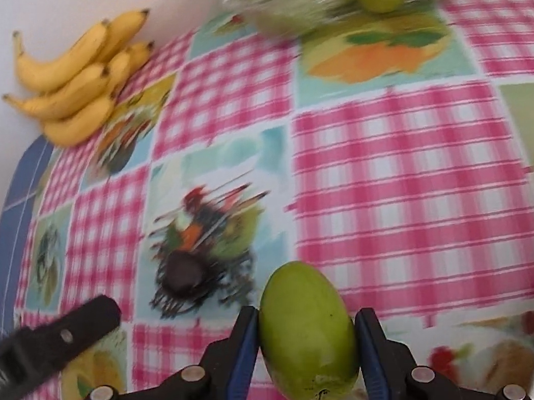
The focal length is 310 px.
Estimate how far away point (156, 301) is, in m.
0.185
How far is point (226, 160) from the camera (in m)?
0.196
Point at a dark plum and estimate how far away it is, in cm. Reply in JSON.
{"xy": [183, 271], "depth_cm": 15.8}
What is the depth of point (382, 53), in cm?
17.9
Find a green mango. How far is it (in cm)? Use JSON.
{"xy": [308, 332], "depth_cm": 10.2}
